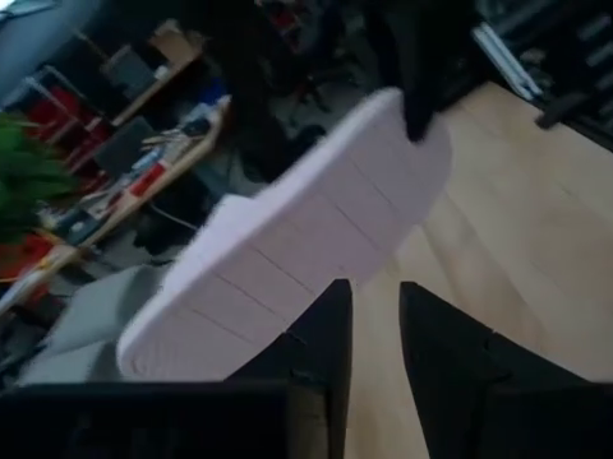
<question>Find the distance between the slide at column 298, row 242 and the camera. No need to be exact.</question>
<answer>~10 inches.</answer>
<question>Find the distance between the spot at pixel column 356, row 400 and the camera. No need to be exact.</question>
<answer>~16 inches.</answer>
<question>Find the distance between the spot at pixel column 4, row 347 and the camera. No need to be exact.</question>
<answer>~110 inches.</answer>
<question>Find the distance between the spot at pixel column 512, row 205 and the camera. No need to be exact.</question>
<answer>~17 inches.</answer>
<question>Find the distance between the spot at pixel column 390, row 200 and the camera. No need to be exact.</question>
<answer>~10 inches.</answer>
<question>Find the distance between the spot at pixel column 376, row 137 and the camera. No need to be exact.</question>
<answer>~10 inches.</answer>
